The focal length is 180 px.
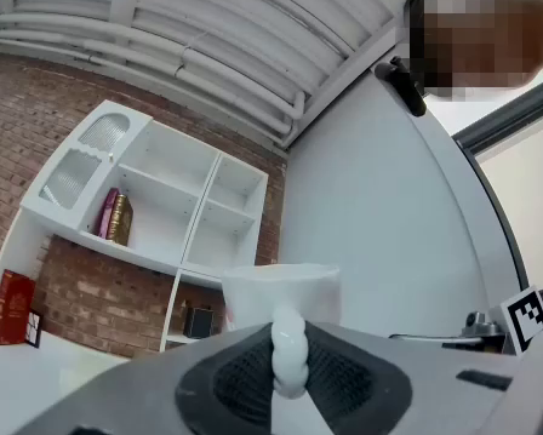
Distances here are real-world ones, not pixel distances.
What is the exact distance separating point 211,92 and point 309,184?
1023 mm

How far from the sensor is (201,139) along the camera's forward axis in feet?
4.47

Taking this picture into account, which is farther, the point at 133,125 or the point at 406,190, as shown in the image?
the point at 133,125

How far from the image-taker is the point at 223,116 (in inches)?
59.42

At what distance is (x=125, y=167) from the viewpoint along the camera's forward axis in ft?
2.20

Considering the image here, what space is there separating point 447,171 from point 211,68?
150.6 centimetres

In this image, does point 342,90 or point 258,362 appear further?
point 342,90

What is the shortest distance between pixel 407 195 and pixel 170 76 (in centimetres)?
181.2

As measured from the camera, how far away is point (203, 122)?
143.5 cm

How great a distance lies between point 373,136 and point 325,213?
0.54 meters

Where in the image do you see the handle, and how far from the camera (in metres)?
(289, 351), 0.085 metres

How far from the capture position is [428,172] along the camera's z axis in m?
0.58

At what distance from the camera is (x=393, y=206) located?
2.208ft

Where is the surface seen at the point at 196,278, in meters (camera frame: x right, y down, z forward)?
(-0.301, 0.239, 0.685)

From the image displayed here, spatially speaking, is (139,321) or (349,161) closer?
(139,321)

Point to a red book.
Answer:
(12,308)

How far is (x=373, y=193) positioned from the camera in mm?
790

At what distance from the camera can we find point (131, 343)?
637 millimetres

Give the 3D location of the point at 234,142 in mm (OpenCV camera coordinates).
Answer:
(-322, -654, 1537)
